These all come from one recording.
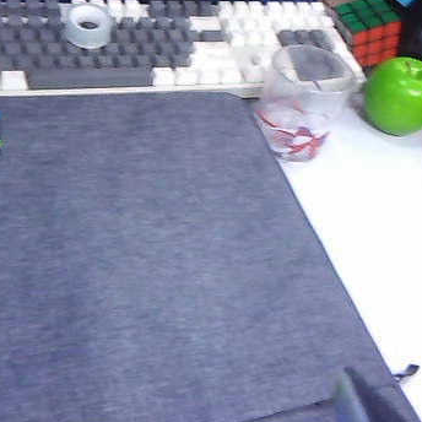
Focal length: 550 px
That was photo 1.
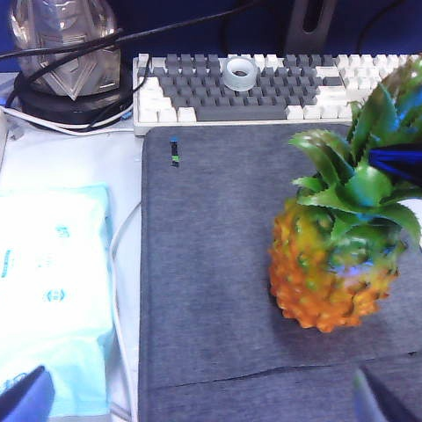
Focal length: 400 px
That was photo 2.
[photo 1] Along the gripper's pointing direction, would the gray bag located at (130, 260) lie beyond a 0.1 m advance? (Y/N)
Y.
